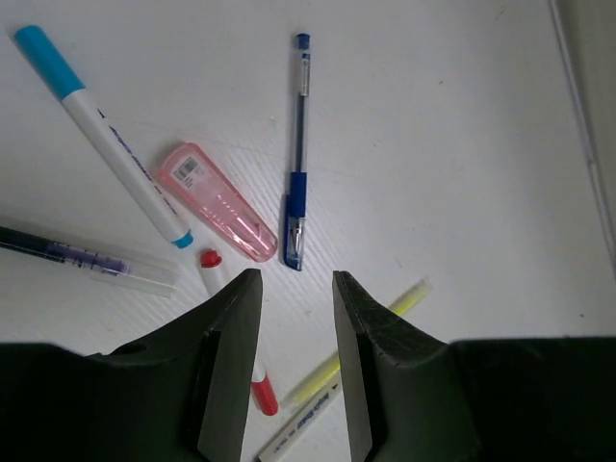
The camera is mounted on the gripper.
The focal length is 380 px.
- L/R of the pink case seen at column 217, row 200 w.r.t. gripper: left
- finger-to-blue pen gap (m): 0.117
